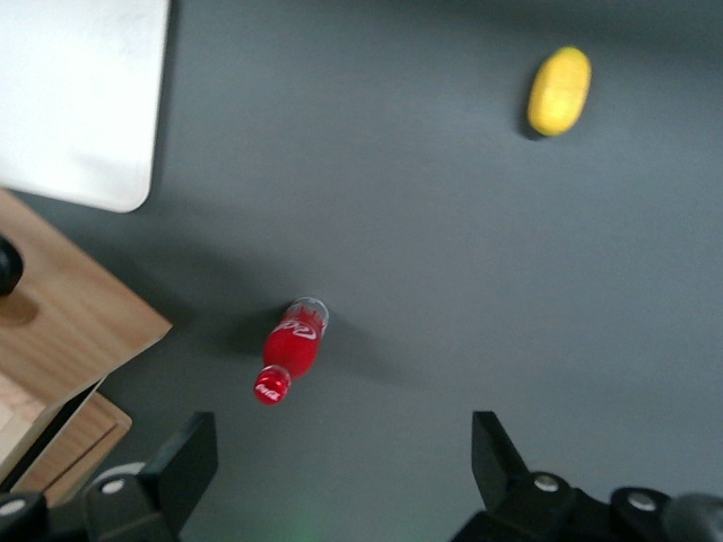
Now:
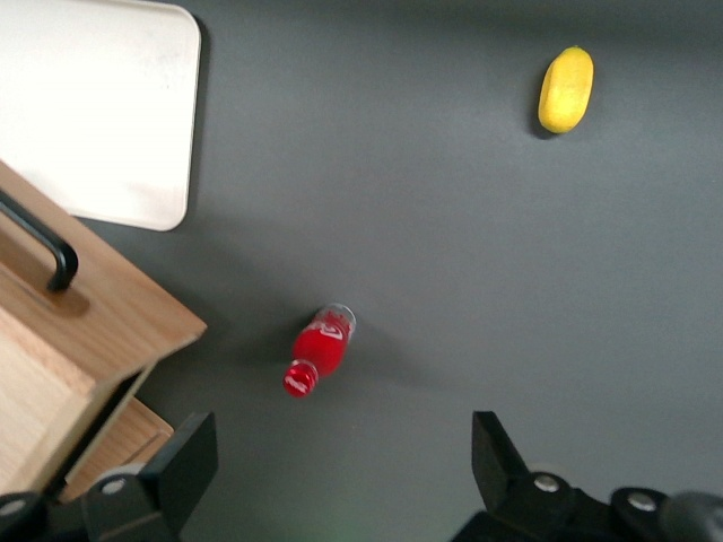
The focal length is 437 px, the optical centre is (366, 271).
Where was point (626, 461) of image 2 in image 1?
[585, 458]
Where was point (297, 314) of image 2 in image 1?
[267, 306]
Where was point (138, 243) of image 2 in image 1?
[93, 224]
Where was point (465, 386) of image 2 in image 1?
[436, 385]
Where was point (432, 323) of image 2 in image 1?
[406, 321]
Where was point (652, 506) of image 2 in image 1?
on the gripper
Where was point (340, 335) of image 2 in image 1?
[313, 335]
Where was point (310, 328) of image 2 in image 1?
[281, 327]
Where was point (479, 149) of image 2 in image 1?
[466, 146]
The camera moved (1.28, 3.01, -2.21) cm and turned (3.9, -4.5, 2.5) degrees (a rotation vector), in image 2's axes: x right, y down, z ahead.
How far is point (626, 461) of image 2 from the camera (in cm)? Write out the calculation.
Match in image 1: (585, 458)
Lens distortion: small
With the camera's turn undone = (585, 458) rotated by (-3.9, 4.5, -2.5) degrees = (647, 493)
Disparity in y = 493 - 461 = 32 px
Pixels from centre = 493 - 271 = 222 px
Depth = (focal length * move down - pixels from centre * move ahead) / disparity = (437 * 3.01 - 222 * (-2.21)) / 32 = (1315.37 - (-490.62)) / 32 = 1805.99 / 32 = 56.4 cm
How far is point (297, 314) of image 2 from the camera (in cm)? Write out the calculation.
Match in image 1: (267, 306)
Lens distortion: small
With the camera's turn undone = (267, 306) rotated by (-3.9, 4.5, -2.5) degrees = (304, 339)
Disparity in y = 339 - 314 = 25 px
Pixels from centre = 339 - 271 = 68 px
Depth = (focal length * move down - pixels from centre * move ahead) / disparity = (437 * 3.01 - 68 * (-2.21)) / 25 = (1315.37 - (-150.28)) / 25 = 1465.65 / 25 = 58.6 cm
